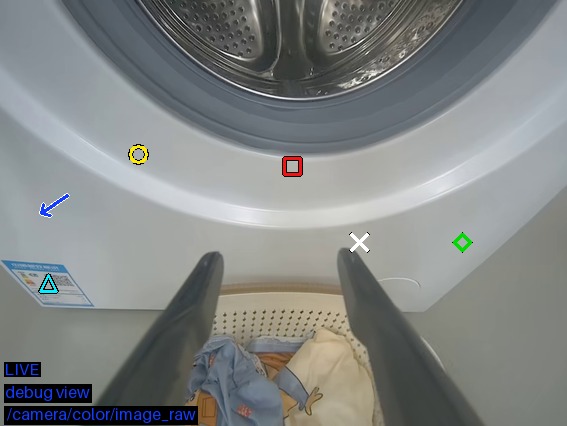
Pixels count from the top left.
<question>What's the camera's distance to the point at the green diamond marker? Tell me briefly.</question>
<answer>Roughly 33.6 centimetres from the viewpoint.</answer>
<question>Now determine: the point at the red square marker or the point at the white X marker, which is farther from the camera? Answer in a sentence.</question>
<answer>That's the point at the white X marker.</answer>
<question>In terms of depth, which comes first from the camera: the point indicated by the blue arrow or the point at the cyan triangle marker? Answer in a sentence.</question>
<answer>The point indicated by the blue arrow is in front.</answer>
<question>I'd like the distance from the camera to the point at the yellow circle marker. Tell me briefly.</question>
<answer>Somewhere near 23.2 centimetres.</answer>
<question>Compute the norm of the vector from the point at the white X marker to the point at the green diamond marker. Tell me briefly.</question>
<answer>Best guess: 13.0 centimetres.</answer>
